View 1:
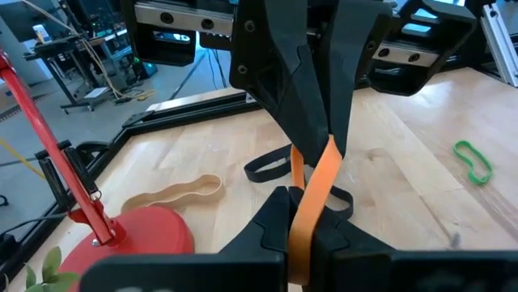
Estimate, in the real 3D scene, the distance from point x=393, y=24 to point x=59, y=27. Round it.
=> 200 inches
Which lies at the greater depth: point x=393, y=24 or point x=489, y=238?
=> point x=489, y=238
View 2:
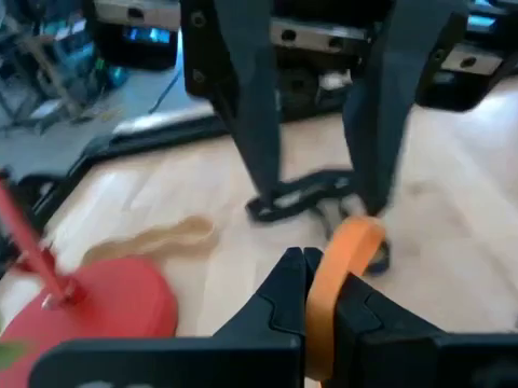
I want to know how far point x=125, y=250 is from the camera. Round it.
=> 15 inches
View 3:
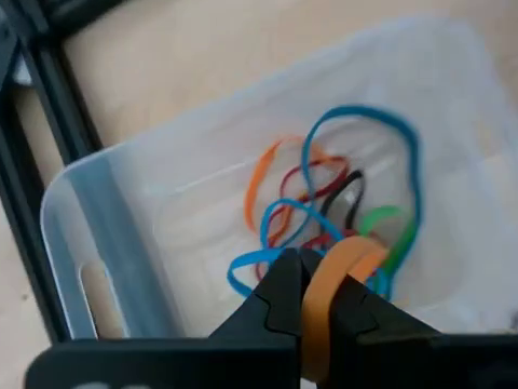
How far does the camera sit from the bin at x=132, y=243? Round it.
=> 9 inches
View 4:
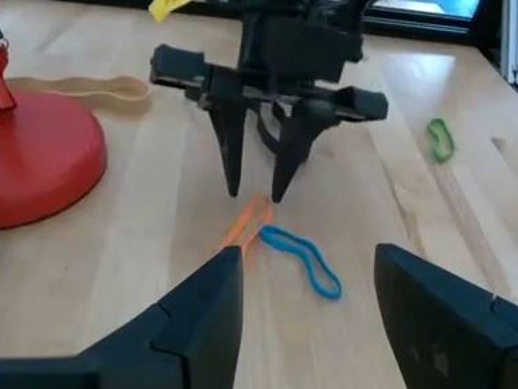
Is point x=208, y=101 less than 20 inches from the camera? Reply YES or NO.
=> YES
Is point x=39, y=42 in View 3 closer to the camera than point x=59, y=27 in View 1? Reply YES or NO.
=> YES
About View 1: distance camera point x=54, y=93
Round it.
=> 199 inches
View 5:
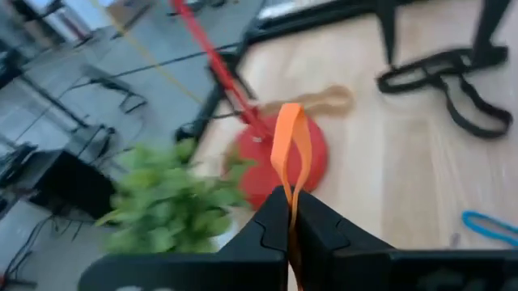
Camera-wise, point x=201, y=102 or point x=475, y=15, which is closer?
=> point x=475, y=15
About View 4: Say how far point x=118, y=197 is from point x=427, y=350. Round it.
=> 12 inches
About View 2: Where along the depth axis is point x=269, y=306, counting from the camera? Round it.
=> 3 inches
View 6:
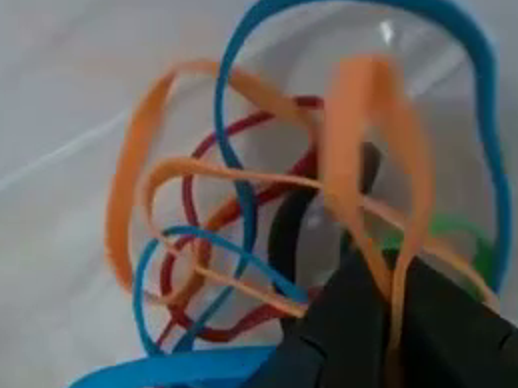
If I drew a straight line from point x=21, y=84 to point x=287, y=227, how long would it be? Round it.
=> 4 inches
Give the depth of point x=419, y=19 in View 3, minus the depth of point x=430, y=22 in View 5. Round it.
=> -8 inches
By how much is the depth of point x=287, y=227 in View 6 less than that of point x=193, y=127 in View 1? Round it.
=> 16 inches
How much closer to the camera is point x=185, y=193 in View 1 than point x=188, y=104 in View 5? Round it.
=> 78 inches
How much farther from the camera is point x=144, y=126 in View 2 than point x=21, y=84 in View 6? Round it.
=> 19 inches
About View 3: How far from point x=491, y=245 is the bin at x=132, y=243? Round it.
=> 9 inches
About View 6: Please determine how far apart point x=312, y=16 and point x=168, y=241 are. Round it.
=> 3 inches
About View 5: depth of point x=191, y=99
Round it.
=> 95 inches
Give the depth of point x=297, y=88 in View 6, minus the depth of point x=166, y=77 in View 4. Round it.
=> -5 inches
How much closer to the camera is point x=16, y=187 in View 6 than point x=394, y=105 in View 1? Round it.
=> 10 inches
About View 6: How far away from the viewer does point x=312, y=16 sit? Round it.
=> 7 inches
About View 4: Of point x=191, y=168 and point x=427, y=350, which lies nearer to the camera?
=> point x=427, y=350
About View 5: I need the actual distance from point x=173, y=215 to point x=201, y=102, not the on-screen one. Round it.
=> 87 inches
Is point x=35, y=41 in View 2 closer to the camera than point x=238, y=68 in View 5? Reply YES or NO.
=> NO
